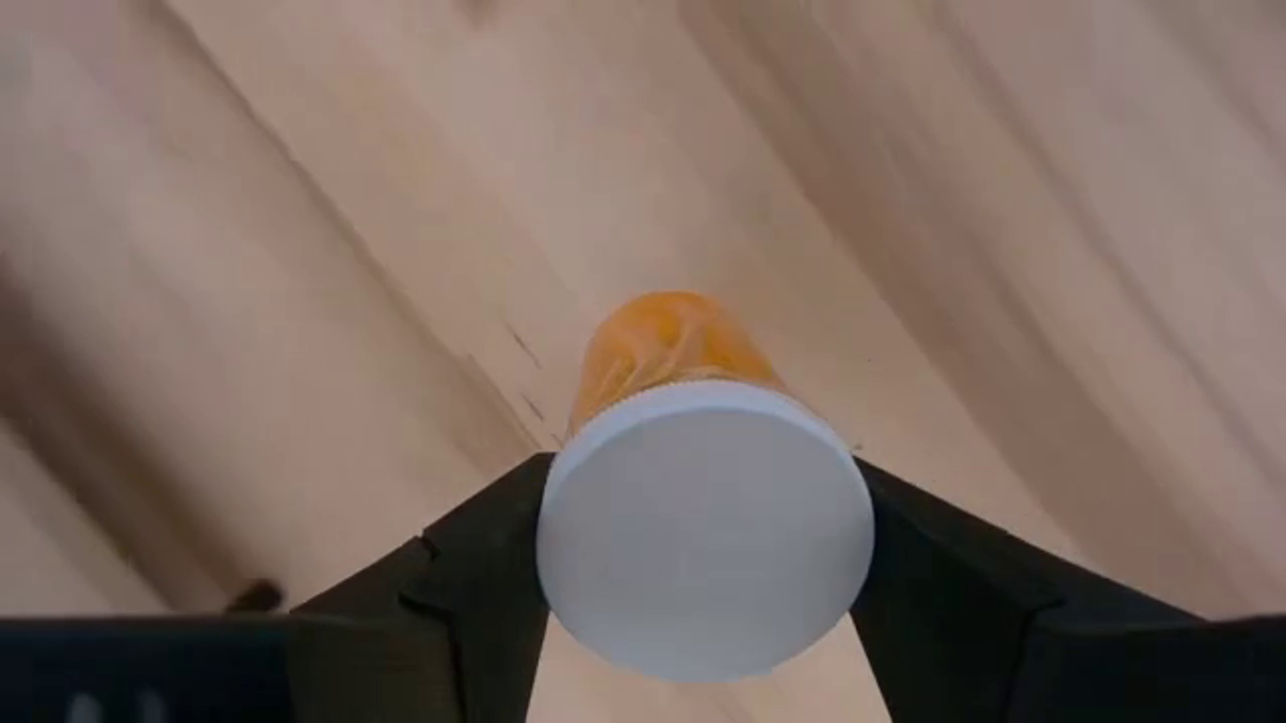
The breadth of the cap is about 0.04 m.
